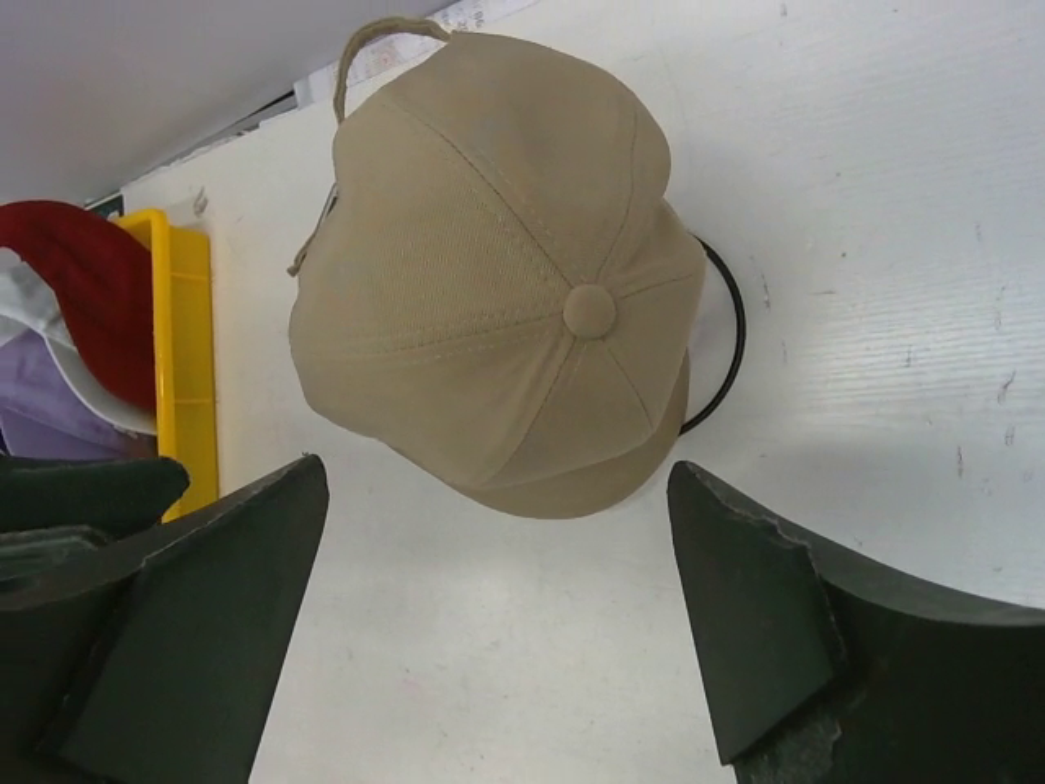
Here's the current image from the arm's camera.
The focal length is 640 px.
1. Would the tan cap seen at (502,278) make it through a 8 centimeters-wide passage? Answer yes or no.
No
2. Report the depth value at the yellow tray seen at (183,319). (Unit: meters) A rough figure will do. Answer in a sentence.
The depth of the yellow tray seen at (183,319) is 0.63 meters.
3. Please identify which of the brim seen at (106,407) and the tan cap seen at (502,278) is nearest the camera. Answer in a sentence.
Of the brim seen at (106,407) and the tan cap seen at (502,278), the shallower in depth is the tan cap.
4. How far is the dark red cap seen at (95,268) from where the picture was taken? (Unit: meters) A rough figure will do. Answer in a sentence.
From the lens, the dark red cap seen at (95,268) is about 0.60 meters away.
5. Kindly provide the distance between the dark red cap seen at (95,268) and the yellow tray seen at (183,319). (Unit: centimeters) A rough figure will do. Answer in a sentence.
The dark red cap seen at (95,268) and the yellow tray seen at (183,319) sit about 9 centimeters from each other.
